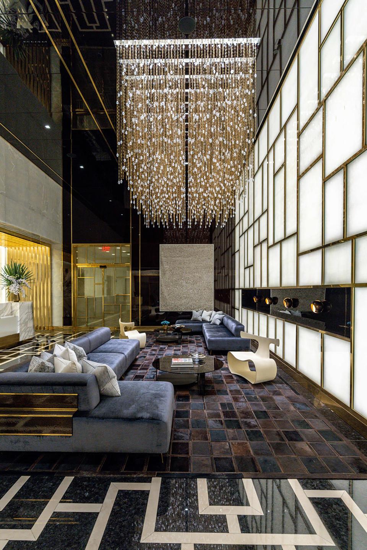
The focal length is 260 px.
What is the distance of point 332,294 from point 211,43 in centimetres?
407

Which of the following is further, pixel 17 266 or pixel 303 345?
pixel 17 266

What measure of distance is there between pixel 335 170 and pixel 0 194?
6.83m

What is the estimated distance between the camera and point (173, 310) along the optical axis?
28.8 feet

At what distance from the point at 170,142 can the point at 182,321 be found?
5034mm

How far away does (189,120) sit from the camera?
4.64 m

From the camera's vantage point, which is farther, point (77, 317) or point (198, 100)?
point (77, 317)

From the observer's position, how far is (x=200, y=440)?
7.77 feet

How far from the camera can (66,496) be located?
173 centimetres

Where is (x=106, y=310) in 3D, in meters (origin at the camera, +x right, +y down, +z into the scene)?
(-2.63, 1.20, 8.99)

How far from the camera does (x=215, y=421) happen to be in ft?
8.87

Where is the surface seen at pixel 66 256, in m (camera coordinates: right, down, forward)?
(-3.92, -0.61, 8.84)

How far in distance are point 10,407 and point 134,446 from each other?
1.05 metres

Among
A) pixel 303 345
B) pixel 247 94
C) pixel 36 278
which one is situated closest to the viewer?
pixel 303 345

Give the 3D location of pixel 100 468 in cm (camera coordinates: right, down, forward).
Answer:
(-63, 146, 200)

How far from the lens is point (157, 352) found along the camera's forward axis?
555 cm

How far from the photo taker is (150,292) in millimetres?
8844

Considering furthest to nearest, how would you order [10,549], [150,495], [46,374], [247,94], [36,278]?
[36,278], [247,94], [46,374], [150,495], [10,549]

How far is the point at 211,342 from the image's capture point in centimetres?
532

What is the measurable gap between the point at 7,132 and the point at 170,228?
16.0ft

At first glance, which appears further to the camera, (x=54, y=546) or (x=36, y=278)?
(x=36, y=278)

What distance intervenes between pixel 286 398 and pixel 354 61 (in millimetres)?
3581

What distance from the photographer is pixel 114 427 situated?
205 cm
